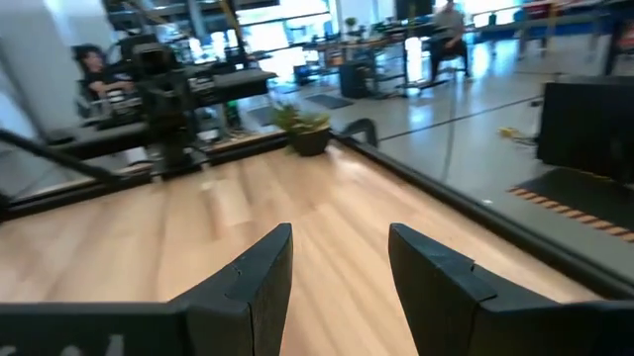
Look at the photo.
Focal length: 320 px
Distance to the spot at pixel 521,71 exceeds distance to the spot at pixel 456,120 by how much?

by 3.8 ft

